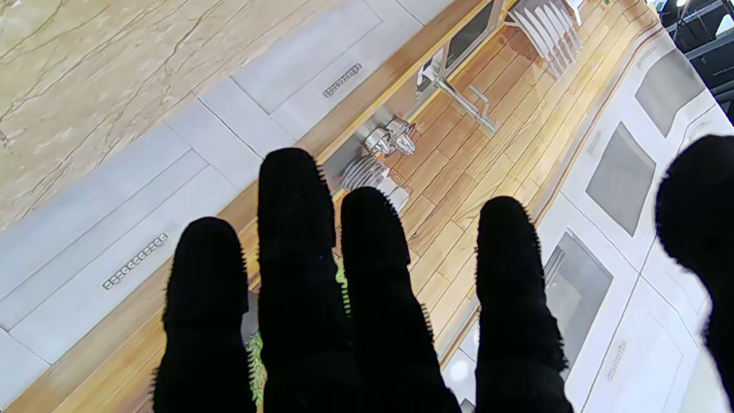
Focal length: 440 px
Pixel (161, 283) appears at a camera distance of 49.8 centimetres.
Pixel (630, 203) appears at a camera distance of 75.8 centimetres.
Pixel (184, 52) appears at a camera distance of 40.2 centimetres.
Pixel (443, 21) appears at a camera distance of 72.5 centimetres.
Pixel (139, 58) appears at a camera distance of 35.0 centimetres.
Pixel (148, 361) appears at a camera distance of 47.8 centimetres.
